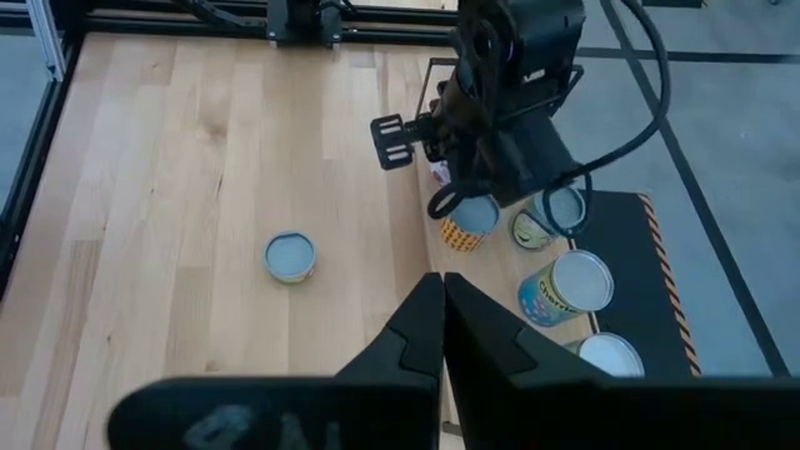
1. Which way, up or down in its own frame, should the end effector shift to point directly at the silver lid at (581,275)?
down
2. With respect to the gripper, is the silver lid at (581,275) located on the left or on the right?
right
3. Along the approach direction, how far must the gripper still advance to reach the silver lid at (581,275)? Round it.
12 in
